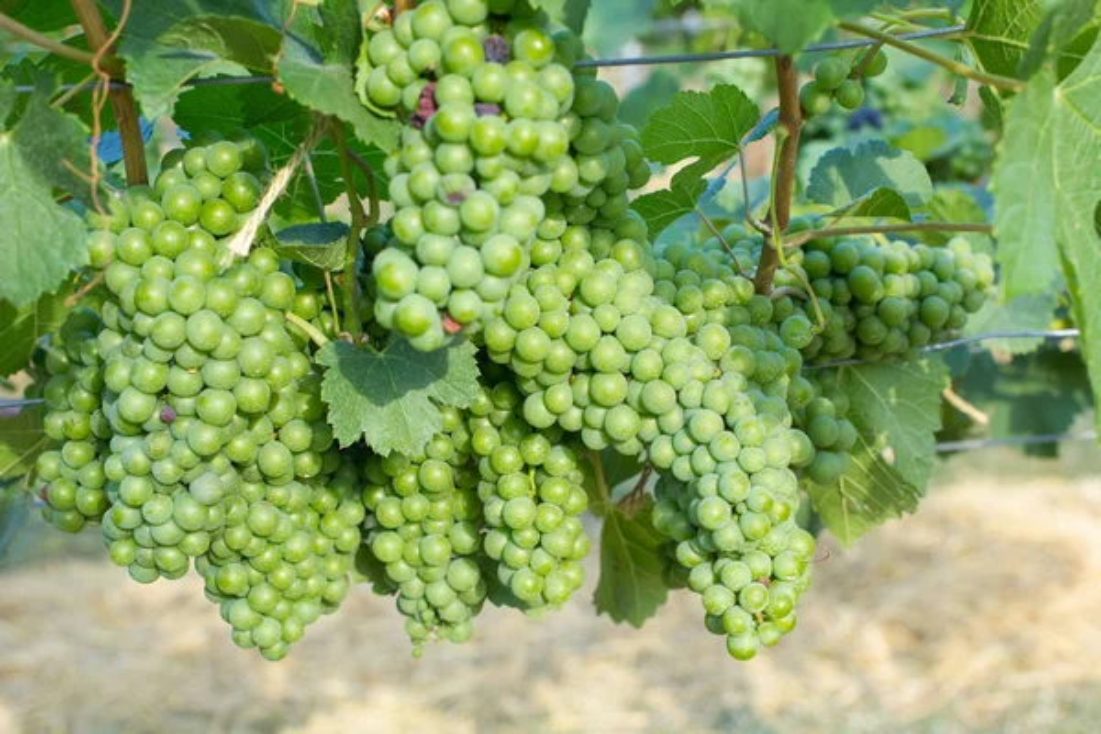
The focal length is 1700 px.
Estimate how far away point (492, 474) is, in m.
0.686
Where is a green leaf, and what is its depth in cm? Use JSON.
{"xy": [1028, 193], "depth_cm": 60.2}
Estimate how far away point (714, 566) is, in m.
0.647
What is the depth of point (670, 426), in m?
0.645
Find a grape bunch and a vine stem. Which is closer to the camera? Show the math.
Grape bunch: at (200, 406), depth ≈ 62.1 cm
Vine stem: at (782, 171), depth ≈ 70.5 cm
Comparison: 62.1 < 70.5
Closer: grape bunch
